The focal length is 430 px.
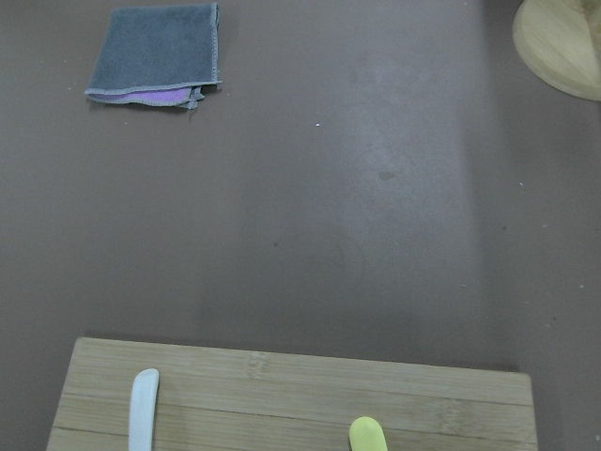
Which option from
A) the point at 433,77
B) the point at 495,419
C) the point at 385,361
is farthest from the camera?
the point at 433,77

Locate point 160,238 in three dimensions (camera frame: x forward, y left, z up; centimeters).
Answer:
(37.6, 12.3, -1.2)

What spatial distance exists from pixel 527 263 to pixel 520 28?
0.231 m

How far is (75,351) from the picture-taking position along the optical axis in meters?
0.328

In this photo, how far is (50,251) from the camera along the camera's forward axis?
1.254 ft

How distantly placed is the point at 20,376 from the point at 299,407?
0.741 ft

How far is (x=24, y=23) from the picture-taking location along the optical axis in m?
0.498

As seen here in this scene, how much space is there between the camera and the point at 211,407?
0.301 meters

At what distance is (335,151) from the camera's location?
391 millimetres

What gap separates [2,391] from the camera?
339 mm

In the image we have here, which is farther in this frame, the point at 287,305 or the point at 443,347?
the point at 287,305

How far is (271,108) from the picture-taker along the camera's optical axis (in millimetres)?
416

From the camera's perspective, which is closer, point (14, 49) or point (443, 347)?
point (443, 347)

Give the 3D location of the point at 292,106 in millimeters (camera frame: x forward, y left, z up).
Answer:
(415, 9, 112)

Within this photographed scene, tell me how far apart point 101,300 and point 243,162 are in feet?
0.553

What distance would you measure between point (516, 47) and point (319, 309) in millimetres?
312

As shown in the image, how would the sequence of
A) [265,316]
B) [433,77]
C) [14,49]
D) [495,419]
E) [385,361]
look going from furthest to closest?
[14,49] > [433,77] > [265,316] > [385,361] > [495,419]

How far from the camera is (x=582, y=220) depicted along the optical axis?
0.344m

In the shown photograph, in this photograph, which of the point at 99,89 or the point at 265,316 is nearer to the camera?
the point at 265,316

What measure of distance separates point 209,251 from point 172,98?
164mm

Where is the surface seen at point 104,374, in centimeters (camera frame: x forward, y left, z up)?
(31.8, 14.5, -11.0)

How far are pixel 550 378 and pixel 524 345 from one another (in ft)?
0.087

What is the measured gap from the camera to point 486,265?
0.338 meters
